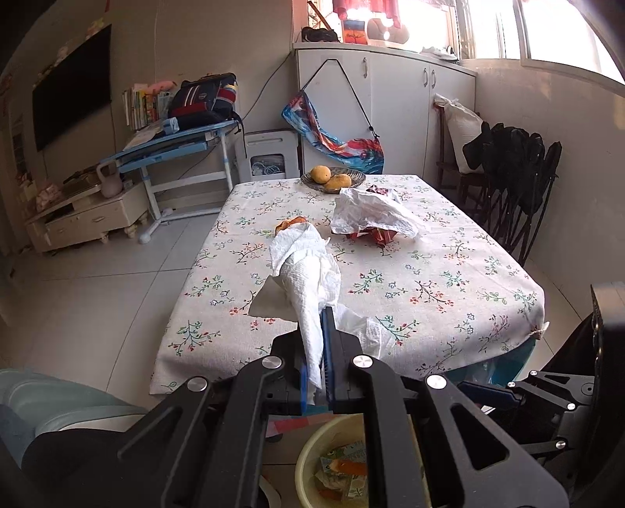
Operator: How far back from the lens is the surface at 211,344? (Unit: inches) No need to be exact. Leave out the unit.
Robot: 8
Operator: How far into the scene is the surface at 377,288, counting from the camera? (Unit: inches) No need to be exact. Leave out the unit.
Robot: 11
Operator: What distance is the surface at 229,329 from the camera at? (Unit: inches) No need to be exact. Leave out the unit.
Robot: 9
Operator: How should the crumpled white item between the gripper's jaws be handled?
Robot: Hold it with a light but steady grip, since it looks thin and could tear or slip.
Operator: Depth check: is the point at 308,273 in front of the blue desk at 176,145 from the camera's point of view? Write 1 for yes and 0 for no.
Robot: 1
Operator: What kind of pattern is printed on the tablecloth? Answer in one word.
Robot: Floral
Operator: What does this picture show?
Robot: A black gripper holds a crumpled white item in front of a table with a patterned cover, in a room with white cabinets, a small blue desk and a wall-mounted TV.
